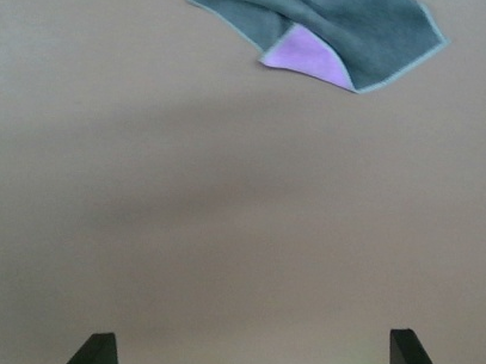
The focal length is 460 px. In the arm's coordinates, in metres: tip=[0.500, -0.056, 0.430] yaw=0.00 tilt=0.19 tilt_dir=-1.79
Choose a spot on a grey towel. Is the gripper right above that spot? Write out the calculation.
Grey towel: at (354, 38)
Where the gripper would land: (288, 114)
Offset right in the picture ≈ 0.079 m
Offset up in the picture ≈ 0.092 m
Picture right, in the arm's axes = (cos(yaw), sin(yaw)) = (cos(0.00), sin(0.00)) = (1.000, 0.000)
Picture up, in the arm's axes = (-sin(yaw), cos(yaw)) = (0.000, 1.000)
Move = offset right * picture right + offset up * picture up = 0.079 * (1.000, 0.000) + 0.092 * (0.000, 1.000) = (0.079, 0.092) m
Goal = tip + move = (0.500, -0.056) + (0.079, 0.092) = (0.579, 0.036) m
Distance to move = sqrt(0.079^2 + 0.092^2) = 0.121 m
Lined up (within 0.02 m)? 0.121 >= 0.02, so no
